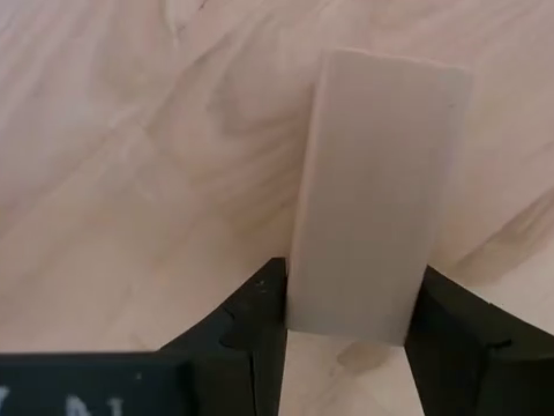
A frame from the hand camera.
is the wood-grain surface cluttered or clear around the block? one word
Clear

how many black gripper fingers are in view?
There are two black gripper fingers in view.

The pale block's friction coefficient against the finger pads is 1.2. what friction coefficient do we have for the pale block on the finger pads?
The friction coefficient is 1.2.

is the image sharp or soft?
Soft and a bit blurry

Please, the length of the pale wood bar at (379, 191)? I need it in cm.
6.3 cm or so.

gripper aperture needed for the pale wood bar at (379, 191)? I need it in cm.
Looks like 3.1 cm.

